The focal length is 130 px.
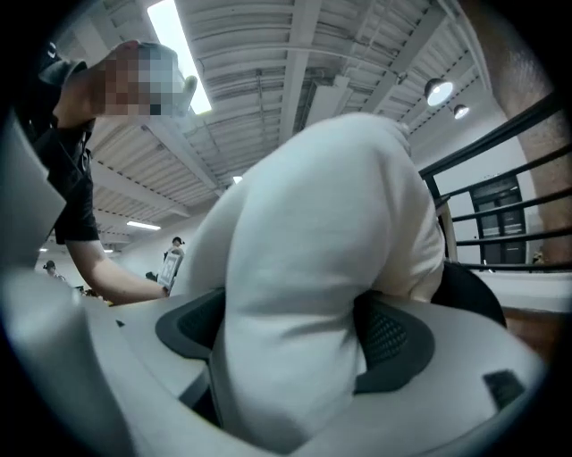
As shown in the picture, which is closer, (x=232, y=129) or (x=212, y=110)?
(x=212, y=110)

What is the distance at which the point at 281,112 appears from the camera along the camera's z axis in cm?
204.8

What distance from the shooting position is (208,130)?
74.20 inches

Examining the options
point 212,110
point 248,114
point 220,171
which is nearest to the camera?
point 212,110

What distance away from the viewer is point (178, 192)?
323.9 cm

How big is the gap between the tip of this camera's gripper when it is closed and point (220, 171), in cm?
386.8

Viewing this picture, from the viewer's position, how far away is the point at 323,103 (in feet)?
5.60

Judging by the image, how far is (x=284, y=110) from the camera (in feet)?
6.13

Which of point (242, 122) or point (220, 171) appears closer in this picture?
point (242, 122)

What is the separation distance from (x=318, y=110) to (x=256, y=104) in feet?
3.41

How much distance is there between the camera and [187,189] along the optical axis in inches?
130.87

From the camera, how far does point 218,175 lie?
3.34m

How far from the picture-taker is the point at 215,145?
229.0 centimetres

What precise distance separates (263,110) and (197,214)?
4126mm

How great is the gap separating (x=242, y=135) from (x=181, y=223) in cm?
401.8

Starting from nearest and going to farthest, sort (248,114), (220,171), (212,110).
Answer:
1. (212,110)
2. (248,114)
3. (220,171)

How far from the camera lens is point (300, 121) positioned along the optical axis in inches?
91.50

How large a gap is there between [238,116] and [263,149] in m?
1.17

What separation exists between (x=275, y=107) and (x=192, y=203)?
4.20 metres

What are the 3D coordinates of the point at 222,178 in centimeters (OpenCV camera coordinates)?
(-184.3, -137.1, 353.5)

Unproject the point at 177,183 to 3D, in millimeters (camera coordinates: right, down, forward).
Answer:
(-2836, -1106, 2865)

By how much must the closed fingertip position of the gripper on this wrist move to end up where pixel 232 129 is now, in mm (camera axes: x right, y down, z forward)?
(-988, -1838, 1991)

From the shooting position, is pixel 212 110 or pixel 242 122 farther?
pixel 242 122

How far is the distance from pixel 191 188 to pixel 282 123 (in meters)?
3.08

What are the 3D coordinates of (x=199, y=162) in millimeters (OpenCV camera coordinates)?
(-1778, -1313, 2339)
